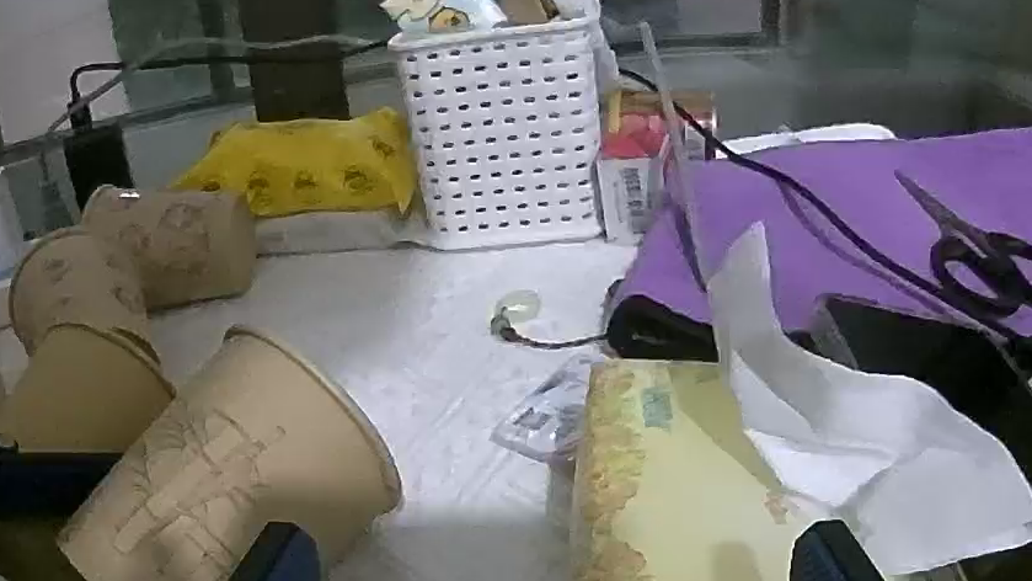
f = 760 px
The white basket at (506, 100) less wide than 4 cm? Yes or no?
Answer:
No.
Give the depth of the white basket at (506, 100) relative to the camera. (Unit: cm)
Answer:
35.8
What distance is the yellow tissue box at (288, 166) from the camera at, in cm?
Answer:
38.6
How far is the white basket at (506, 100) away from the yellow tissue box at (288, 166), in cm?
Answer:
12.5
